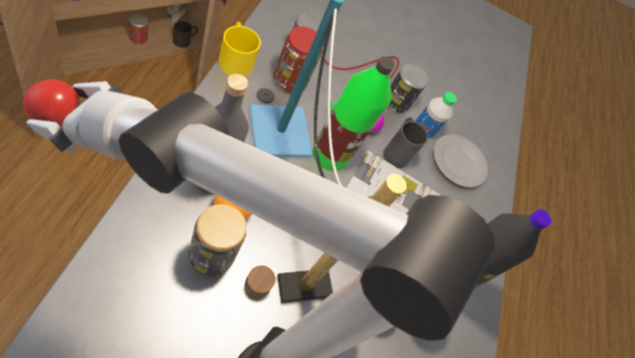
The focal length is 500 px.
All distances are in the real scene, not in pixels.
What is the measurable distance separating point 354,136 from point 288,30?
1.446 feet

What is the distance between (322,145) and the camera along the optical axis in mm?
1044

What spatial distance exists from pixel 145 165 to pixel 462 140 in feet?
3.02

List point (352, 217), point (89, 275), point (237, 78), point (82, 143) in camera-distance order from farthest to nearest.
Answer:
point (89, 275), point (237, 78), point (82, 143), point (352, 217)

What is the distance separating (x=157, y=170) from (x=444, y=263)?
294 mm

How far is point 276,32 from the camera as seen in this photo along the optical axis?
4.090ft

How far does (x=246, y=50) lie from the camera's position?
116.5 centimetres

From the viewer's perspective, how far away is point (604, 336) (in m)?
2.11

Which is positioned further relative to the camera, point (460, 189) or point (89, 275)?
point (460, 189)

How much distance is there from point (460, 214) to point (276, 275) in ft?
2.03

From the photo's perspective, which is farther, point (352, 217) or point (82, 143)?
point (82, 143)

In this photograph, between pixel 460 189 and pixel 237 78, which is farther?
pixel 460 189

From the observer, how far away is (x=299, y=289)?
36.43 inches

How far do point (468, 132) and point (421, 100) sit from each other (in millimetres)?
149

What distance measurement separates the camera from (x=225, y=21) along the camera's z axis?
233.3 centimetres

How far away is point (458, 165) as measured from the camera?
47.59 inches

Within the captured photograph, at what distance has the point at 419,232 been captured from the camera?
35.6 cm

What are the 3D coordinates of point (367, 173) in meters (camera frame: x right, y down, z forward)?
(0.113, -0.013, 1.107)

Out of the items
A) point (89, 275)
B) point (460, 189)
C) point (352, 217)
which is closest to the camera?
point (352, 217)

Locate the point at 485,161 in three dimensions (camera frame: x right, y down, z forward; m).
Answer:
(0.425, -0.043, 1.229)

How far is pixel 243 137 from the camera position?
841 millimetres

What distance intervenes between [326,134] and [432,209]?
0.66 m

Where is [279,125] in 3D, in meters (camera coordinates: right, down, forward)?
(-0.080, -0.115, 1.067)
